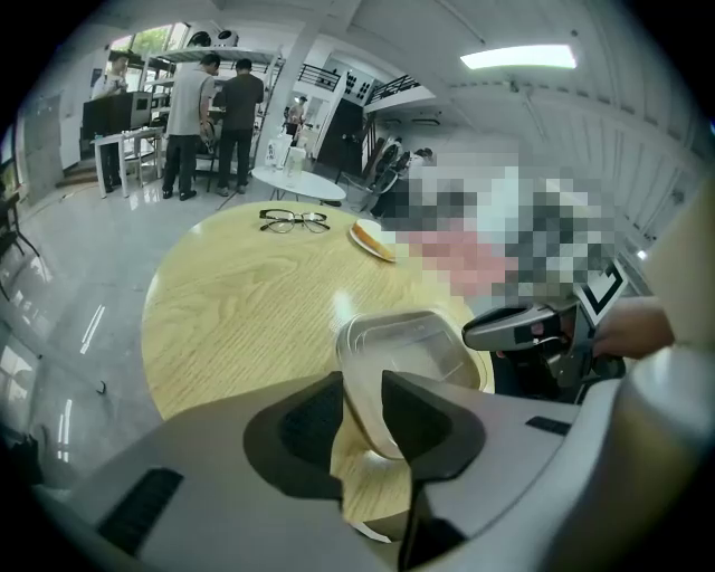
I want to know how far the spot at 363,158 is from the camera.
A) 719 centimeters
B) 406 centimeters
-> B
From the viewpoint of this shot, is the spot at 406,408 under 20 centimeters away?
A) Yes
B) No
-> A
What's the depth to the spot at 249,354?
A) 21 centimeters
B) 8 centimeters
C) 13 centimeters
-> C
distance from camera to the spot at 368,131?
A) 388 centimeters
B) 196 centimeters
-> A
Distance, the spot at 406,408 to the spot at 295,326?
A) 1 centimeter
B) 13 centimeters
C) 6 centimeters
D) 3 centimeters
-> B
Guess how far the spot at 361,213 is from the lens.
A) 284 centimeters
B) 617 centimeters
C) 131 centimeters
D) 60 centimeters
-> A
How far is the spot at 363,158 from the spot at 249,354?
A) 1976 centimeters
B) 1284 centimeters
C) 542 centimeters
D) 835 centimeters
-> C
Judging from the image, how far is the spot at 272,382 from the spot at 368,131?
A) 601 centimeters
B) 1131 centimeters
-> A
